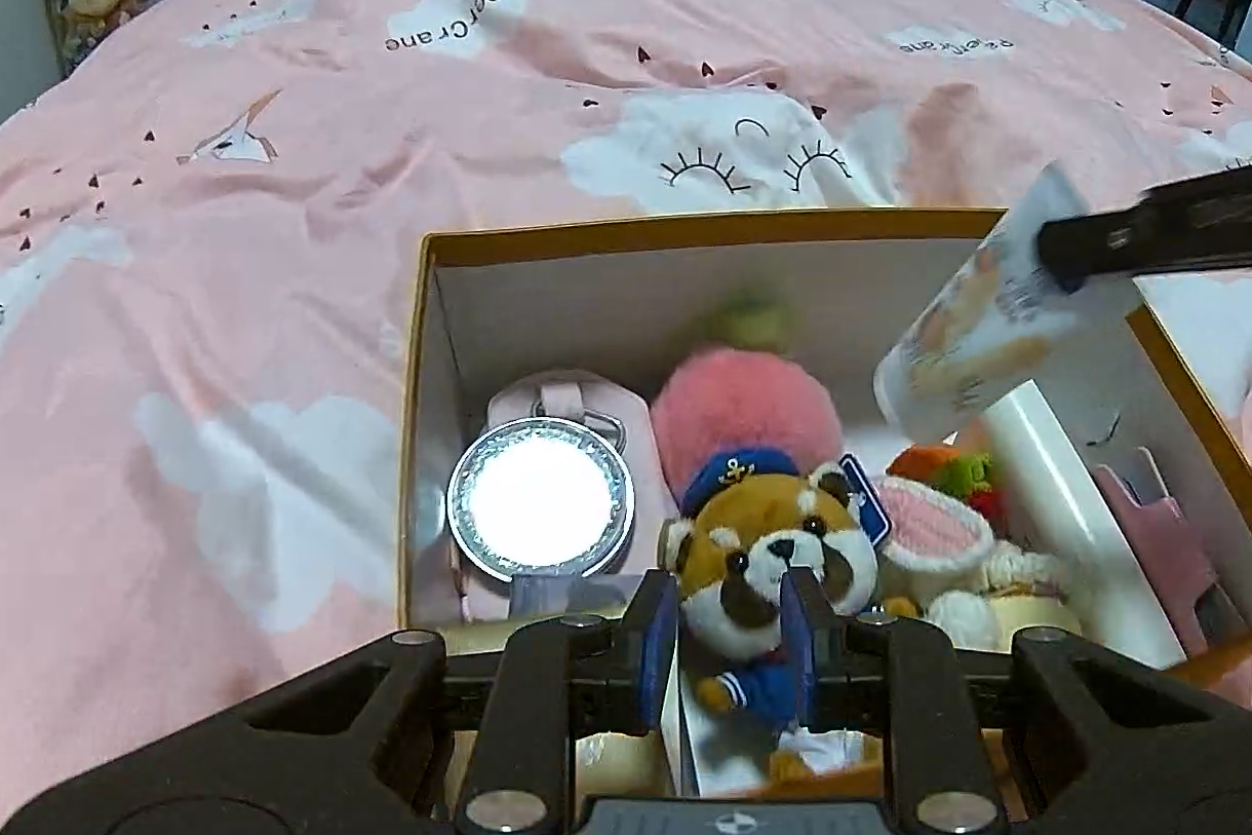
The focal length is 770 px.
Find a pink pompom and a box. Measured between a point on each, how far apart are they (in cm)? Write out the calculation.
Pink pompom: pixel (720, 399), depth ~ 31.0 cm
Box: pixel (607, 296), depth ~ 31.4 cm
Gap in the image plane ~ 6.4 cm
Depth gap = 31.4 - 31.0 = 0.4 cm
Distance = sqrt(gap in the image plane**2 + depth gap**2) = sqrt(6.4**2 + 0.4**2) = 6.4 cm
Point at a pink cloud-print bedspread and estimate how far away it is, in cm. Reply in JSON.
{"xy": [162, 282], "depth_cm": 33.3}
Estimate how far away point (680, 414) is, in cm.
31.2
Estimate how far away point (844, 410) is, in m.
0.386
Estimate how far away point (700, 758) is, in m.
0.249
